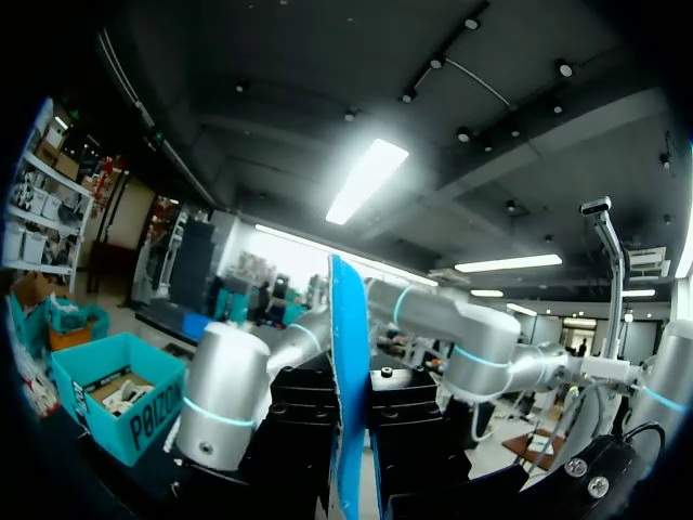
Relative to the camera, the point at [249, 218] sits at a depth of 564 centimetres.
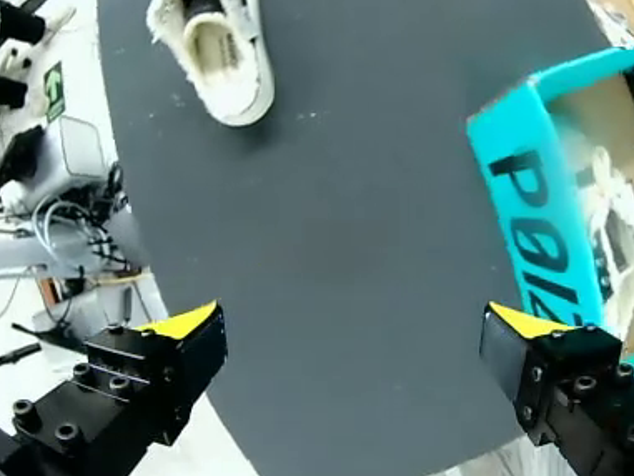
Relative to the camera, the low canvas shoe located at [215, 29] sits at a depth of 32 centimetres.
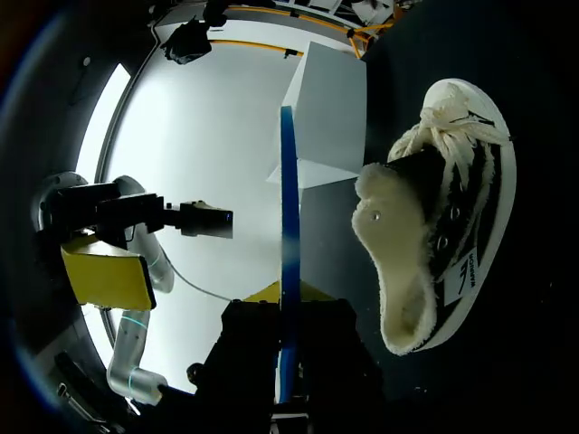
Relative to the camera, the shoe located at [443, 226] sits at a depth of 8 centimetres.
